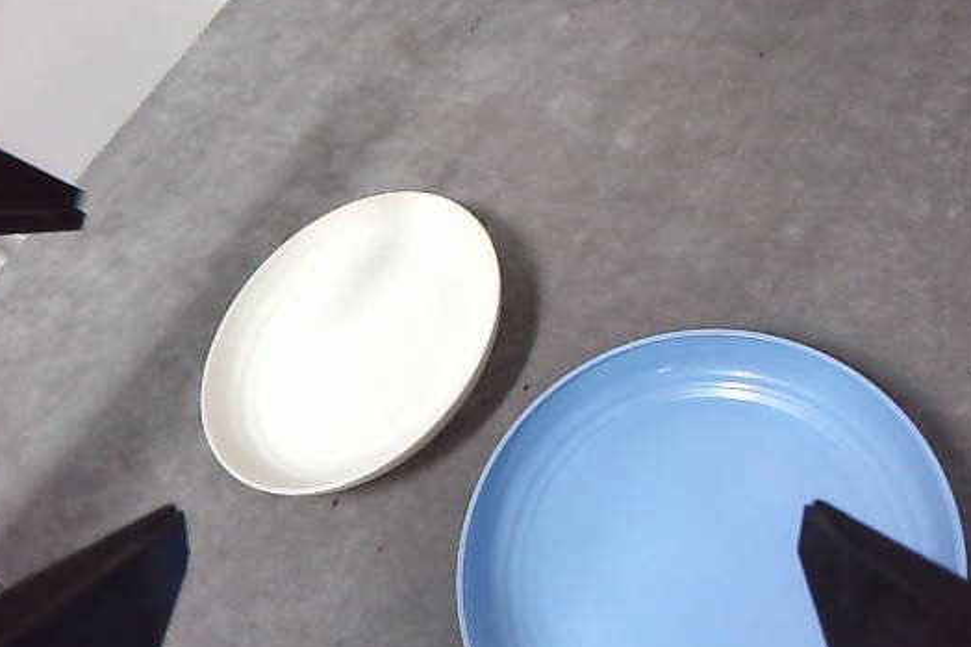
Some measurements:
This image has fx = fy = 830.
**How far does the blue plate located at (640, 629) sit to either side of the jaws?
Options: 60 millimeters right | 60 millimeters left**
60 millimeters right

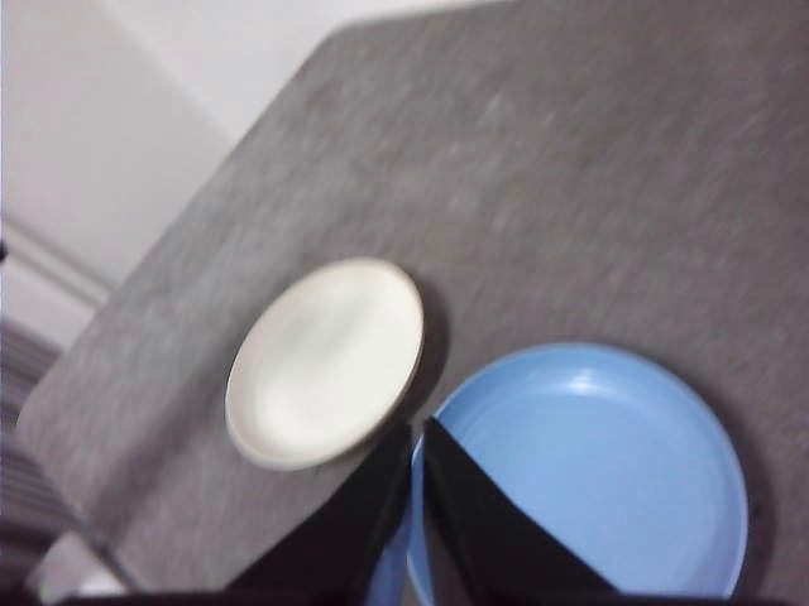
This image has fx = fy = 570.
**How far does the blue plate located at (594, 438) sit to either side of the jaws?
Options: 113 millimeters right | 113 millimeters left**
113 millimeters right

